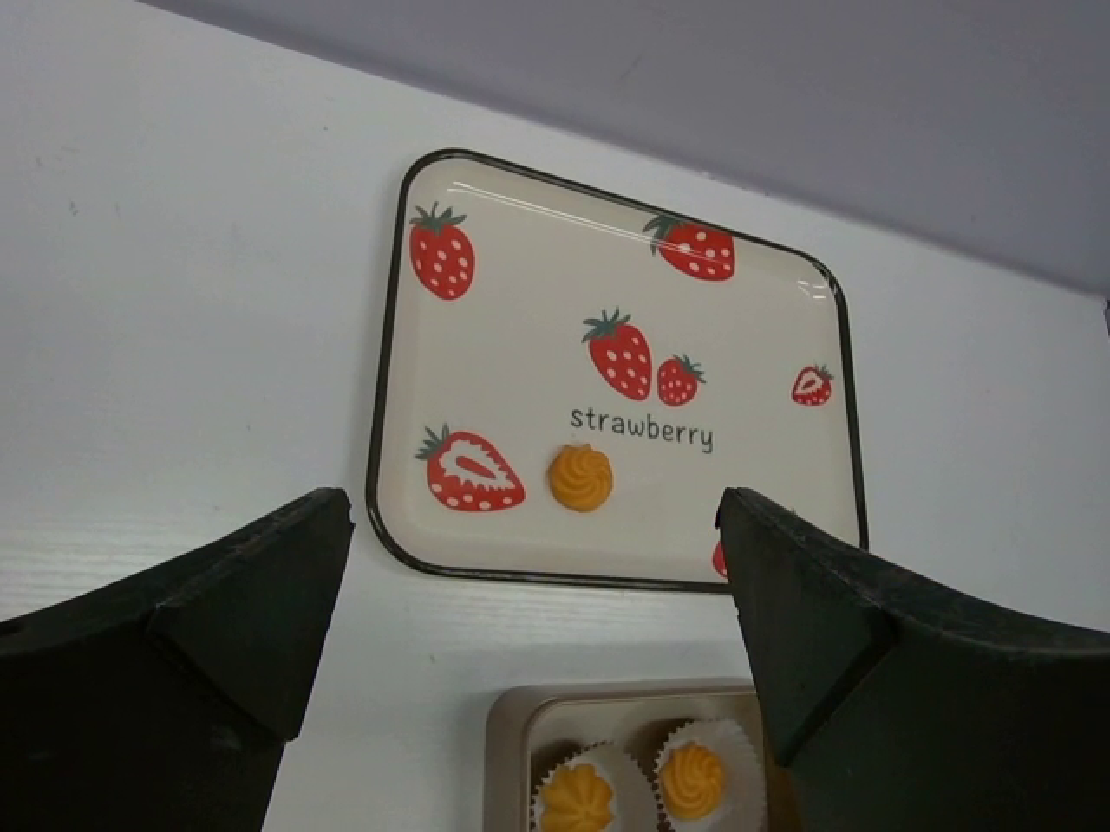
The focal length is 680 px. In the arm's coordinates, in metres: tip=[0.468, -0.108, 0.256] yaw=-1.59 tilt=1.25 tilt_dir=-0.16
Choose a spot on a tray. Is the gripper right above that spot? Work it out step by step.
Tray: at (391, 345)
Going straight down, the gripper lands at: (368, 593)
Gap right in the image ≈ -0.003 m
Gap up in the image ≈ 0.135 m
Image right, in the arm's axes = (cos(yaw), sin(yaw)) = (cos(-1.59), sin(-1.59)) = (-0.019, -1.000)
Image up, in the arm's axes = (-sin(yaw), cos(yaw)) = (1.000, -0.019)
Move = gap right × image right + gap up × image up = -0.003 × (-0.019, -1.000) + 0.135 × (1.000, -0.019) = (0.135, 0.000) m
Target = tip + move = (0.468, -0.108) + (0.135, 0.000) = (0.603, -0.108) m
Distance to move = √(0.135² + 0.000²) = 0.135 m
Lined up (within 0.02 m)? 0.135 ≥ 0.02, so no
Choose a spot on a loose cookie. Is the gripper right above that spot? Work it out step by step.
Loose cookie: at (581, 479)
Going straight down, the gripper lands at: (368, 593)
Gap right in the image ≈ 0.116 m
Gap up in the image ≈ 0.070 m
Image right, in the arm's axes = (cos(yaw), sin(yaw)) = (cos(-1.59), sin(-1.59)) = (-0.019, -1.000)
Image up, in the arm's axes = (-sin(yaw), cos(yaw)) = (1.000, -0.019)
Move = gap right × image right + gap up × image up = 0.116 × (-0.019, -1.000) + 0.070 × (1.000, -0.019) = (0.068, -0.117) m
Target = tip + move = (0.468, -0.108) + (0.068, -0.117) = (0.536, -0.225) m
Distance to move = √(0.068² + (-0.117)²) = 0.135 m
Lined up (within 0.02 m)? 0.135 ≥ 0.02, so no
